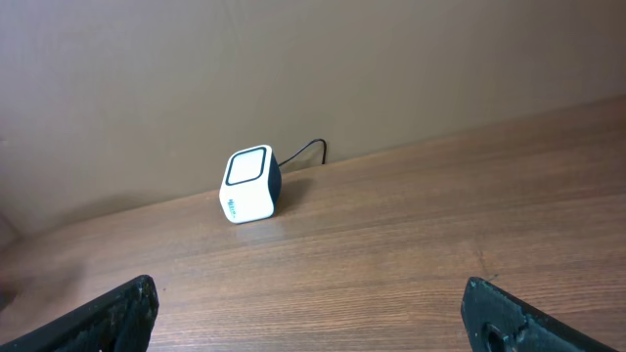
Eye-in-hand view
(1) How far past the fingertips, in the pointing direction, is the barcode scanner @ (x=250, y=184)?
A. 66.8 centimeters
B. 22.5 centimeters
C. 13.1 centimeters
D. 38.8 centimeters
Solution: D. 38.8 centimeters
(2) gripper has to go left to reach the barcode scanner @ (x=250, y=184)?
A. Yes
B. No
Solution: A. Yes
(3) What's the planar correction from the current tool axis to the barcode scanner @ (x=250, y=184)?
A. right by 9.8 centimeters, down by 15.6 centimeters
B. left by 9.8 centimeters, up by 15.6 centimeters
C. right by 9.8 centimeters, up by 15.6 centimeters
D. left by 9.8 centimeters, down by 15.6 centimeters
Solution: D. left by 9.8 centimeters, down by 15.6 centimeters
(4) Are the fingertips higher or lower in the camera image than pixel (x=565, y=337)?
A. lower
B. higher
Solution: B. higher
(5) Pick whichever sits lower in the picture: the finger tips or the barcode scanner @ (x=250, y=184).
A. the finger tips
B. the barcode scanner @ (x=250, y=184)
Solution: A. the finger tips
